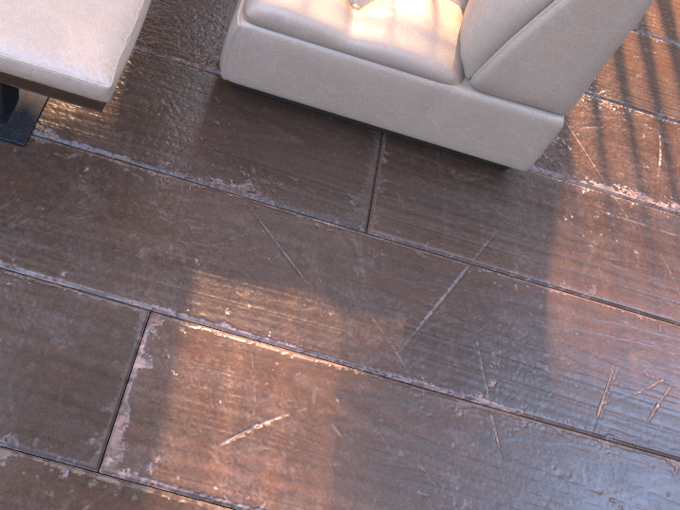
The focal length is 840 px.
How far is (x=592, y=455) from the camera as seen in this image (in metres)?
1.76

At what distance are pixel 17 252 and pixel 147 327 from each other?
0.30 m

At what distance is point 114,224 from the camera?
5.60ft

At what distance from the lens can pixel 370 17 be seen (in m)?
1.78

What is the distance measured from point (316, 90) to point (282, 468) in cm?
83

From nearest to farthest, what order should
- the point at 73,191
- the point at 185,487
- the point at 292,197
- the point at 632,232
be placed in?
the point at 185,487 < the point at 73,191 < the point at 292,197 < the point at 632,232

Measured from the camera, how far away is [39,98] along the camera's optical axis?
5.87 ft

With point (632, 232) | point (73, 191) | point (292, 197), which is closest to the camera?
point (73, 191)

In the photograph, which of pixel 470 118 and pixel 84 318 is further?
pixel 470 118

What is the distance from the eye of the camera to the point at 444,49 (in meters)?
1.80

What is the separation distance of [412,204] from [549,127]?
13.7 inches

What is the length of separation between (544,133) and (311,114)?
1.76ft

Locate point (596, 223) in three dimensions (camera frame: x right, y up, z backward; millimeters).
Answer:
(616, 79, -2071)

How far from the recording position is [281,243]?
5.89 ft

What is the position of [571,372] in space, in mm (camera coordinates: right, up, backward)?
(487, -245, -1842)

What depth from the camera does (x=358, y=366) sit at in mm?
1708

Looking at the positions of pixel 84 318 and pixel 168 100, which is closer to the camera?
pixel 84 318

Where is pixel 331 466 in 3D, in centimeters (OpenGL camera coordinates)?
(-2, -39, -159)

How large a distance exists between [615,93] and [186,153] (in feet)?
4.00

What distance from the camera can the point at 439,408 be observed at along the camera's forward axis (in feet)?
5.62

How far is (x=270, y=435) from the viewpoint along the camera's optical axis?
1587mm

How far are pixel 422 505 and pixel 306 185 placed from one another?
0.71 metres

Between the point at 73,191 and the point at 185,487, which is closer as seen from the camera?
the point at 185,487
